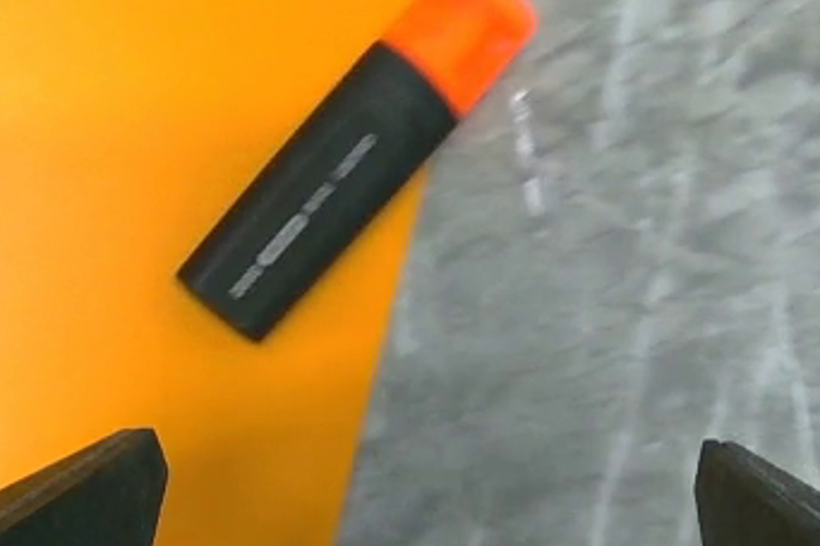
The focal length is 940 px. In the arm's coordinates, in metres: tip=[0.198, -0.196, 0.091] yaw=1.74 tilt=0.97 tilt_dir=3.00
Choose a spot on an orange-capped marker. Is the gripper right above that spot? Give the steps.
Orange-capped marker: pixel (444, 53)
Spot straight below the gripper: (301, 424)
Gap right in the image ≈ 0.027 m
Gap up in the image ≈ 0.088 m
Image right, in the arm's axes = (cos(yaw), sin(yaw)) = (cos(1.74), sin(1.74)) = (-0.168, 0.986)
Image up, in the arm's axes = (-sin(yaw), cos(yaw)) = (-0.986, -0.168)
Move = gap right · image right + gap up · image up = 0.027 · (-0.168, 0.986) + 0.088 · (-0.986, -0.168) = (-0.091, 0.012) m
Target = tip + move = (0.198, -0.196) + (-0.091, 0.012) = (0.107, -0.184) m
Distance to move = √((-0.091)² + 0.012²) = 0.092 m
Lined up (within 0.02 m)? 0.092 ≥ 0.02, so no
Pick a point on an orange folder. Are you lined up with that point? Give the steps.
Orange folder: pixel (44, 58)
Spot straight below the gripper: (301, 424)
Gap right in the image ≈ -0.058 m
Gap up in the image ≈ 0.080 m
Image right, in the arm's axes = (cos(yaw), sin(yaw)) = (cos(1.74), sin(1.74)) = (-0.168, 0.986)
Image up, in the arm's axes = (-sin(yaw), cos(yaw)) = (-0.986, -0.168)
Move = gap right · image right + gap up · image up = -0.058 · (-0.168, 0.986) + 0.080 · (-0.986, -0.168) = (-0.069, -0.071) m
Target = tip + move = (0.198, -0.196) + (-0.069, -0.071) = (0.129, -0.267) m
Distance to move = √((-0.069)² + (-0.071)²) = 0.099 m
Lined up (within 0.02 m)? 0.099 ≥ 0.02, so no
